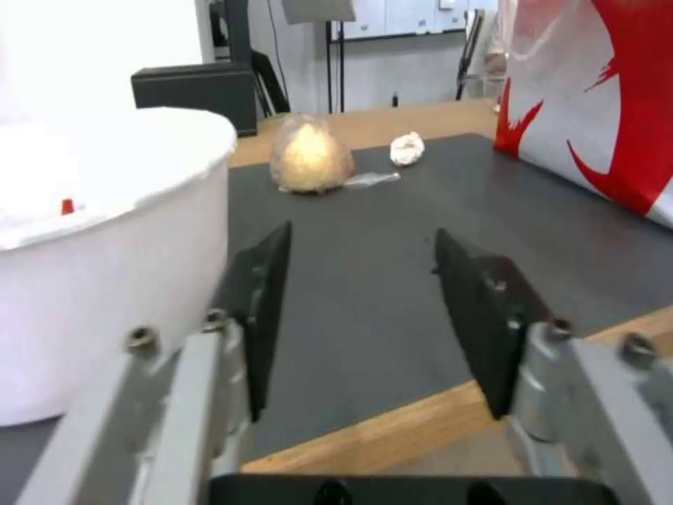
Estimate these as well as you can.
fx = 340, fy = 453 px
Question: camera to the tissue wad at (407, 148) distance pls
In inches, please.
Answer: 19.3

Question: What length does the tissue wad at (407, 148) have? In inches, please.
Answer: 2.0

